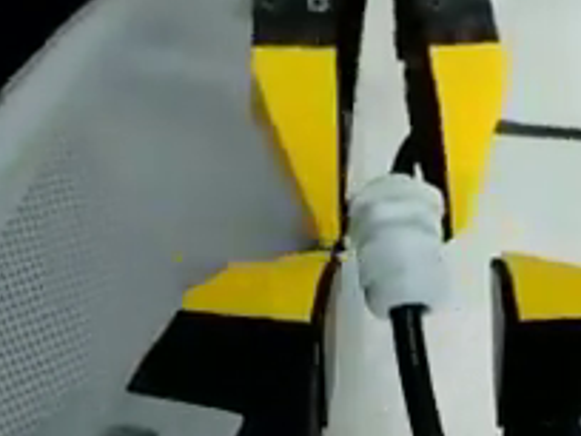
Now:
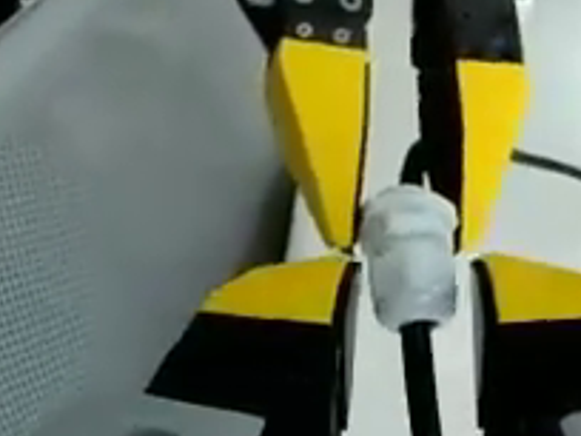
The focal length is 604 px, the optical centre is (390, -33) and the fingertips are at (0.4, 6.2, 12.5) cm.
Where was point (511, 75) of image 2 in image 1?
[487, 55]
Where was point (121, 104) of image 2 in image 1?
[148, 121]
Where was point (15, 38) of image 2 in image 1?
[37, 76]
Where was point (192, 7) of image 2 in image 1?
[202, 23]
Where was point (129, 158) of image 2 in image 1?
[163, 175]
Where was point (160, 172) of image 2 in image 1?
[196, 185]
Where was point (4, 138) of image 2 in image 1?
[37, 169]
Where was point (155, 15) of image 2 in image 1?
[169, 35]
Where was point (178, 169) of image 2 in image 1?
[213, 180]
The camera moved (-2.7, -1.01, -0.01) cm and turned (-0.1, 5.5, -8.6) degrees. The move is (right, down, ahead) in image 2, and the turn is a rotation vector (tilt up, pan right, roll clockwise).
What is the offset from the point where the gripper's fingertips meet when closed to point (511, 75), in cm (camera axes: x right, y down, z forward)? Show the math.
Match in image 1: (487, 55)
Lens distortion: small
Without the rotation = (487, 55) rotated by (0.1, -5.5, 8.6) degrees = (414, 62)
Shift in x = 414 − 511 = -97 px
Pixels from centre = 414 − 390 = 24 px
Depth = (focal length × move right − pixels from centre × move ahead) ÷ shift = (604 × (-2.7) − 24 × (-0.01)) ÷ (-97) = (-1630.8 − (-0.24)) ÷ (-97) = -1630.56 ÷ (-97) = 16.8 cm
Right of the camera = (x − centre x) × depth ÷ focal length = (511 − 390) × 16.8 ÷ 604 = 3.4 cm
Down from the camera = (y − centre y) × depth ÷ focal length = (75 − (-33)) × 16.8 ÷ 604 = 3.0 cm
From the fingertips = (right, down, depth) − fingertips = (3.4, 3.0, 16.8) − (0.4, 6.2, 12.5) = (3.0, -3.2, 4.3) cm
Between the fingers? no
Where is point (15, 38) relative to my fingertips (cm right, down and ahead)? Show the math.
Match in image 1: (37, 76)
Lens distortion: noticeable, but triangulation still works here
Without the rotation = (37, 76) rotated by (0.1, -5.5, 8.6) degrees = (-59, 20)
Shift in x = -59 − 15 = -74 px
Pixels from centre = -59 − 390 = -449 px
Depth = (focal length × move right − pixels from centre × move ahead) ÷ shift = (604 × (-2.7) − (-449) × (-0.01)) ÷ (-74) = (-1630.8 − 4.49) ÷ (-74) = -1635.29 ÷ (-74) = 22.1 cm
Right of the camera ≈ -16.1 cm
Down from the camera ≈ 3.0 cm
From the fingertips = (right, down, depth) − fingertips = (-16.1, 3.0, 22.1) − (0.4, 6.2, 12.5) = (-16.5, -3.2, 9.6) cm
Between the fingers? no
